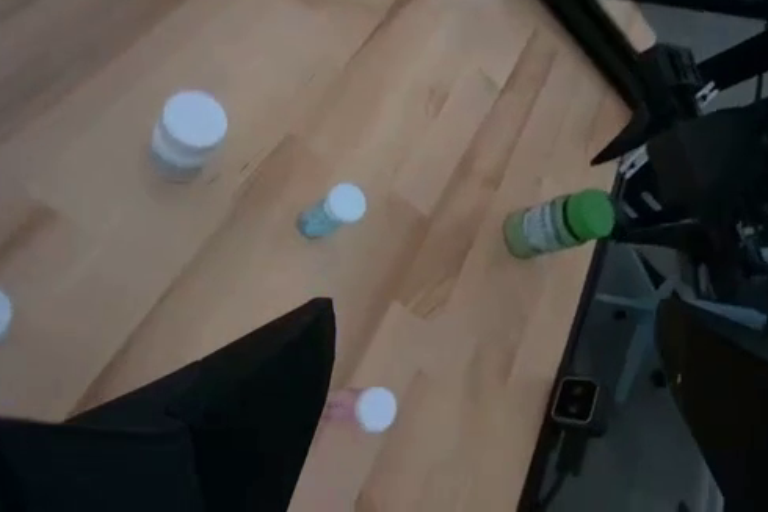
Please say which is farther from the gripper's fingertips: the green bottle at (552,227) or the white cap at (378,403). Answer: green bottle
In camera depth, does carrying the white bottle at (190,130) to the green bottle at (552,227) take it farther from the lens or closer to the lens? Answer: farther
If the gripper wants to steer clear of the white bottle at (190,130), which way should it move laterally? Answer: right
